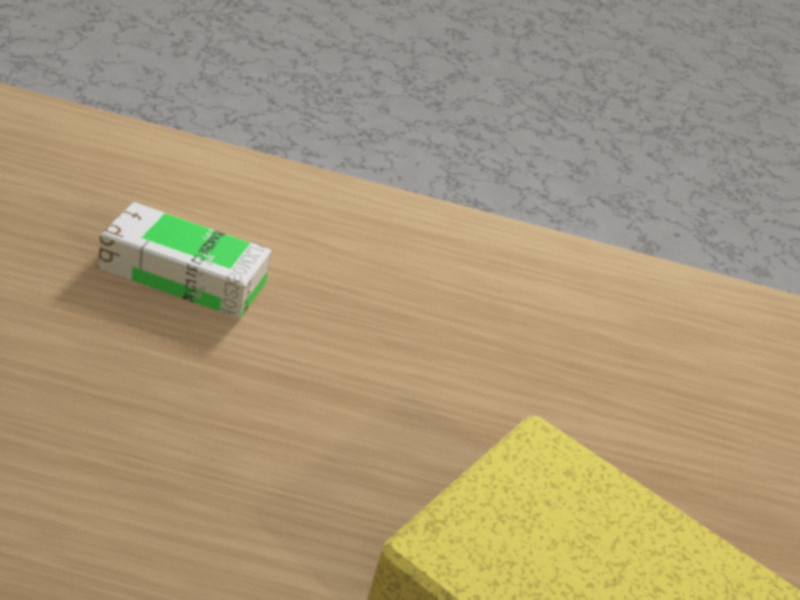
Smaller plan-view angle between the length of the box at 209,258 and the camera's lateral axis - 16 deg
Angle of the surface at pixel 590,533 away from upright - 90 deg
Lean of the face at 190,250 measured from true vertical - 90 deg
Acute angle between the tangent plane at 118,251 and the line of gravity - 0 deg
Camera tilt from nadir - 53 deg
